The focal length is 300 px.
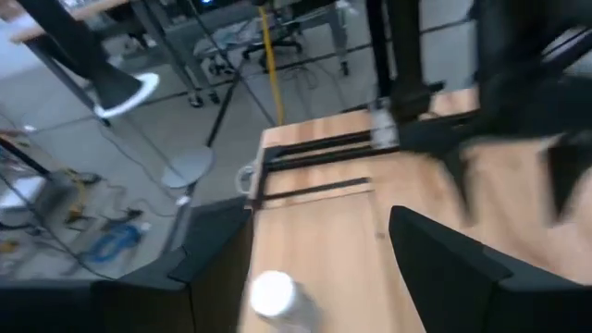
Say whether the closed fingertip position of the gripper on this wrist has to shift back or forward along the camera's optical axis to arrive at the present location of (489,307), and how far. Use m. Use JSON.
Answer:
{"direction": "back", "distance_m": 0.050}

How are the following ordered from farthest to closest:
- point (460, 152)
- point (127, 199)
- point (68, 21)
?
point (127, 199), point (68, 21), point (460, 152)

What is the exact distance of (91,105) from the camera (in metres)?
2.981

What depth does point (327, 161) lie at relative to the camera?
76.5 centimetres

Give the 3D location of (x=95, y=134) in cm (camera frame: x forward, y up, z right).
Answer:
(305.2, 36.2, -208.1)

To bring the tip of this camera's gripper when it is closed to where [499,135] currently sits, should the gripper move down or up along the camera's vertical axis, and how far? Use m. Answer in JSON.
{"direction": "up", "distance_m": 0.050}

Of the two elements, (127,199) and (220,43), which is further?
(220,43)

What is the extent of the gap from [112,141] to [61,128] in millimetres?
1137

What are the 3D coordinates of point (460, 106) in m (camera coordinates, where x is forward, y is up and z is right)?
(0.752, 0.159, 0.408)

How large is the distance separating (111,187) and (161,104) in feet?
3.611

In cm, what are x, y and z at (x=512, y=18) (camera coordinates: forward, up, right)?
(22.4, 11.4, 16.2)

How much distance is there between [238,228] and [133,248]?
2.023m

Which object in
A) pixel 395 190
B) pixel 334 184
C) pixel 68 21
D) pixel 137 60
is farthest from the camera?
pixel 137 60

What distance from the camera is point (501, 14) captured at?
9.23 inches

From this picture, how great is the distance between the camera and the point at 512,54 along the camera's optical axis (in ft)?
0.798

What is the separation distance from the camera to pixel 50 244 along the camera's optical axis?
2.073 m

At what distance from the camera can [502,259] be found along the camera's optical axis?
66 mm

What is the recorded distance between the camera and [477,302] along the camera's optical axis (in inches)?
2.46

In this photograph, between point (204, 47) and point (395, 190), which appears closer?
point (395, 190)

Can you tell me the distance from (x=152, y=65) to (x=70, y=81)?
29.61 inches

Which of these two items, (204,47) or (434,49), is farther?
(204,47)

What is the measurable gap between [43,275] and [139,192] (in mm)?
744

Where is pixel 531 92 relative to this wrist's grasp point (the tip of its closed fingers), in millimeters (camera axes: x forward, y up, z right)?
(117, 78, 168)

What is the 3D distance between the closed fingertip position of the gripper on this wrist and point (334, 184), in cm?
60.9

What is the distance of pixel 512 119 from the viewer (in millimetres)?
253

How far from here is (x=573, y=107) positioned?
0.668 ft

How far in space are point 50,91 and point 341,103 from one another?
4058 mm
